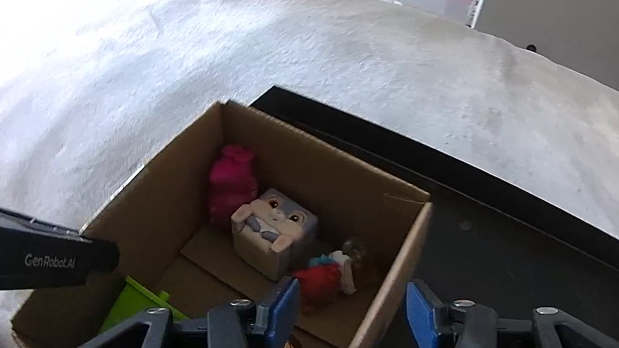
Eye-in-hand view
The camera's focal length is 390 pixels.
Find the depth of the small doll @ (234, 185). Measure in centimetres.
About 23.4 cm from the camera.
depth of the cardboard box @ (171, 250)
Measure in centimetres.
Its depth is about 23.8 cm.
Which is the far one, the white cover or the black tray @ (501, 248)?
The white cover lies farther out.
